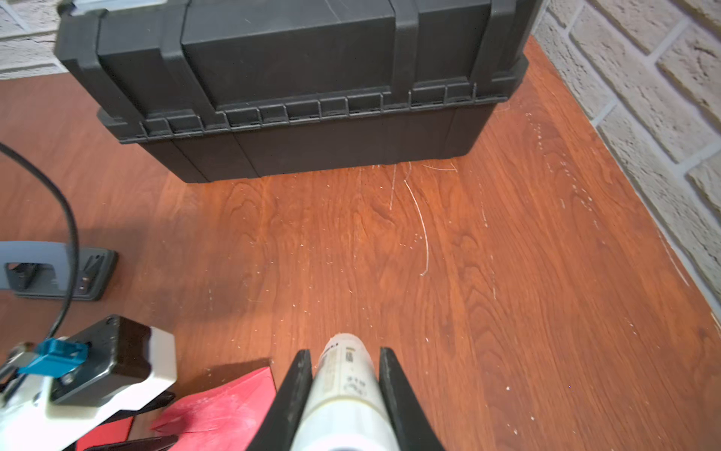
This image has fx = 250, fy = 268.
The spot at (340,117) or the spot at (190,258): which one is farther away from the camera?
The spot at (190,258)

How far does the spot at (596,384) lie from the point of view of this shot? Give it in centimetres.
Around 21.5cm

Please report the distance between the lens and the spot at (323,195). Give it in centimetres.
Around 31.9cm

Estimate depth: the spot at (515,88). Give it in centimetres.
Around 23.1cm

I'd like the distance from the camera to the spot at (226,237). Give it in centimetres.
Around 30.6cm

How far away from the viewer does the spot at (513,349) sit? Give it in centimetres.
Around 22.9cm

